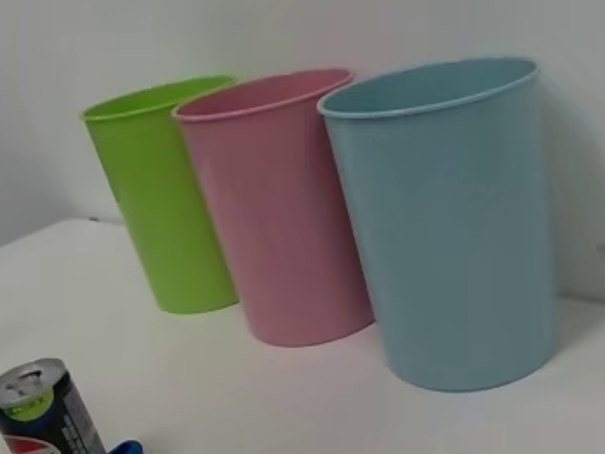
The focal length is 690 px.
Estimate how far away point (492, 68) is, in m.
0.54
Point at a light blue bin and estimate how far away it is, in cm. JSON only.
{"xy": [449, 221], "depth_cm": 46.0}
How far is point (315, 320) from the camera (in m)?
0.62
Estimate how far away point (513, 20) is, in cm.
54.4
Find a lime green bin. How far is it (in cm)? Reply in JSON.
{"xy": [162, 188], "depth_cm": 67.7}
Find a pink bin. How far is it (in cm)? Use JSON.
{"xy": [280, 204], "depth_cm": 56.9}
